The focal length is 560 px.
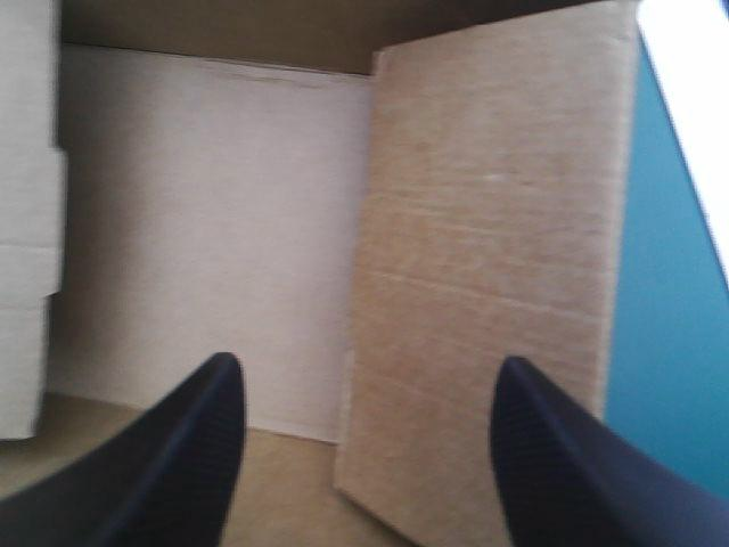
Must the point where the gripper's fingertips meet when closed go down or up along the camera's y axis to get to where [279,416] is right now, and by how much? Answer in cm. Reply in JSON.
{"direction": "down", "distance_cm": 5.0}

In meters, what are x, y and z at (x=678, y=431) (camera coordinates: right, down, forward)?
(0.143, 0.084, 0.259)

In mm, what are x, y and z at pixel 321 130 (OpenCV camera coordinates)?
(-20, -56, 268)

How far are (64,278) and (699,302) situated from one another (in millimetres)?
304

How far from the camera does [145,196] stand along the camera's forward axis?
27.9 centimetres

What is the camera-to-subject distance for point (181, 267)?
27.7 centimetres

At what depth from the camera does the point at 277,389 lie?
0.894 feet

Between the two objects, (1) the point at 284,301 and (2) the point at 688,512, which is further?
(1) the point at 284,301

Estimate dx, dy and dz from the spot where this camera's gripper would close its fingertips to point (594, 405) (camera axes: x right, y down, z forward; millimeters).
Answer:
(58, 9, 24)

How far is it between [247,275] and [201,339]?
39 mm

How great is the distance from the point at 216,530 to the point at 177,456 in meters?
0.031

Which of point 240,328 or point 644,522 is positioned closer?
point 644,522

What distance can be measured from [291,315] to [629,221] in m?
0.164

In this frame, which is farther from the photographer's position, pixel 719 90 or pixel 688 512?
pixel 719 90

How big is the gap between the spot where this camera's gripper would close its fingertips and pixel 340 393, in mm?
153

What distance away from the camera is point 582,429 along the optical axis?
90mm

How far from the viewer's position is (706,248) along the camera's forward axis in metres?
0.260

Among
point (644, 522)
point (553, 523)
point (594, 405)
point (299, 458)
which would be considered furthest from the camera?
point (299, 458)

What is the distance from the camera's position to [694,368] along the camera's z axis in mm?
256

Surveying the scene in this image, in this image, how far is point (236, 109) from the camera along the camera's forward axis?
272 mm

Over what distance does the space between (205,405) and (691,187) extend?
0.838 feet

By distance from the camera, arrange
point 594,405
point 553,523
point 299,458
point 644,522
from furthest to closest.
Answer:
1. point 299,458
2. point 594,405
3. point 553,523
4. point 644,522

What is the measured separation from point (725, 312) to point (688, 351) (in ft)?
0.082

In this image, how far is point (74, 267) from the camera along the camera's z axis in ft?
0.930

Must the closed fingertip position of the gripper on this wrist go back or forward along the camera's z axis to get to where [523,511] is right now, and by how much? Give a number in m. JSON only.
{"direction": "back", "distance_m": 0.020}

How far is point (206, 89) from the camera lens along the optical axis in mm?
274

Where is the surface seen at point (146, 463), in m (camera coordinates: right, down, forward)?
(-0.030, 0.029, 0.077)
